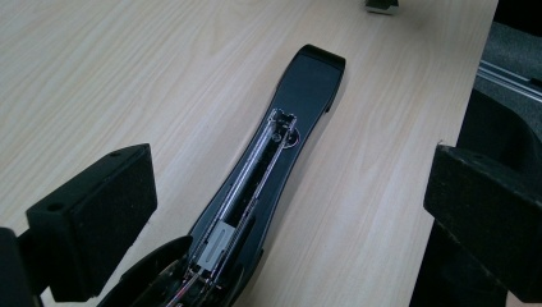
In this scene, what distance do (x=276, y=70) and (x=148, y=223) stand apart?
17.5 centimetres

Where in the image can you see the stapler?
(267, 186)

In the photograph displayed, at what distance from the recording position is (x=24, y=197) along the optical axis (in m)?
0.212

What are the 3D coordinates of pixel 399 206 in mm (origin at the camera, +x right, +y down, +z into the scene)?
(103, 42, 222)

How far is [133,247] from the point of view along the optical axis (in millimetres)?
201

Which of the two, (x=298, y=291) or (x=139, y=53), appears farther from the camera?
(x=139, y=53)

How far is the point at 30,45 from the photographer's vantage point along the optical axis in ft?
0.884

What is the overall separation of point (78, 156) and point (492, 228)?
26.6 centimetres

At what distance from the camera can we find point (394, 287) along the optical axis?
19.9 centimetres

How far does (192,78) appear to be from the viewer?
0.858ft

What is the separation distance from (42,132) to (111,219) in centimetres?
22.9

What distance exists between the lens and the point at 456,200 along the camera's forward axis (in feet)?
0.265

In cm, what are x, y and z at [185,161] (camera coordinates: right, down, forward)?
(-7.0, 0.7, 22.9)

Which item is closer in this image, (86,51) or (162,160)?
(162,160)

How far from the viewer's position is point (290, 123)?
0.194m

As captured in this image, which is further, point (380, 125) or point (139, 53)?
point (139, 53)

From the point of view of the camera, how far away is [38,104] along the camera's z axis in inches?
9.62

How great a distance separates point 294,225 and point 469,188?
14.9 cm
